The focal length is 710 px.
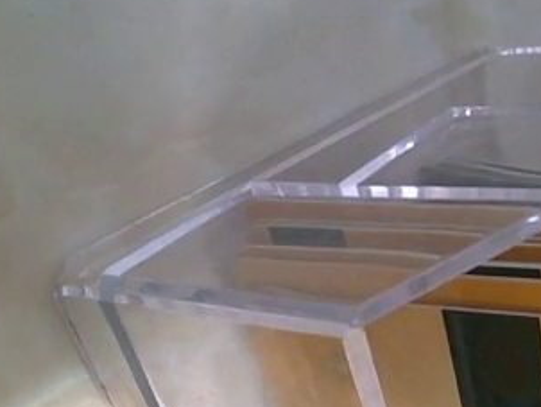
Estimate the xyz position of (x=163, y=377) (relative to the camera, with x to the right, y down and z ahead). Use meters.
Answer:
(-0.017, 0.028, 0.112)

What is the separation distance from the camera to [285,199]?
112 mm

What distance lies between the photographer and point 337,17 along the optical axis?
0.397 feet

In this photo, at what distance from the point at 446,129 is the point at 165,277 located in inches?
2.52

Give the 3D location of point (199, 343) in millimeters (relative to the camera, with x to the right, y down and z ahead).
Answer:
(-11, 23, 115)

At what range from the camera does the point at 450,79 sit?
138 mm

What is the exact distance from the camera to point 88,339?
0.106 meters

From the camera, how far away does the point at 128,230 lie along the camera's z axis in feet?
0.350

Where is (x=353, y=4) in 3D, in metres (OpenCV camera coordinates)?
(0.014, -0.034, 0.122)

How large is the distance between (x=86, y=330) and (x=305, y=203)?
0.125ft

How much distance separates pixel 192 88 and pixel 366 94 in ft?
0.114

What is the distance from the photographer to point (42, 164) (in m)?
0.098

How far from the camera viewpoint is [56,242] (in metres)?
0.101

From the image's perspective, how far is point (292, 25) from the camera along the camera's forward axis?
0.117m

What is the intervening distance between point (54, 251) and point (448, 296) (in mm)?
56

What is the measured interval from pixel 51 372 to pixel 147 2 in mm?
55

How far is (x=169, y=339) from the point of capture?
11.2 cm

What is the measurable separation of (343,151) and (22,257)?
2.20 inches
